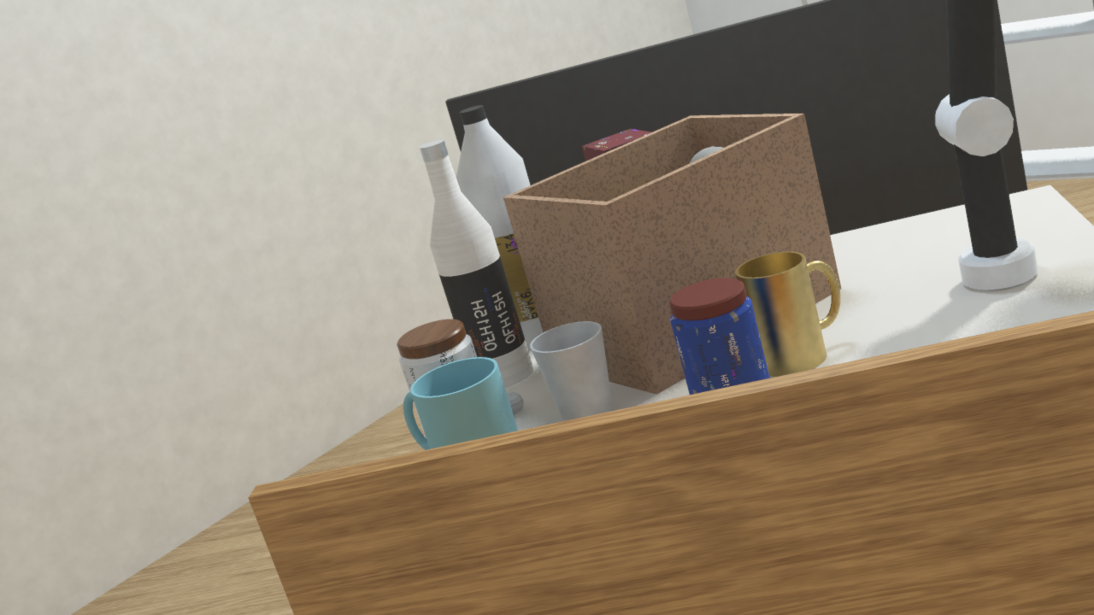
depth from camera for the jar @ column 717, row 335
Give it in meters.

1.21

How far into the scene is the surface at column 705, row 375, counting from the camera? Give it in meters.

1.23

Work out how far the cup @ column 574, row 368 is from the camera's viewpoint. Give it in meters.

1.32

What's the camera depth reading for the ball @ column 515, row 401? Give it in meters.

1.42

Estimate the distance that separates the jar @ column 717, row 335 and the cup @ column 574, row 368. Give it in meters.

0.17

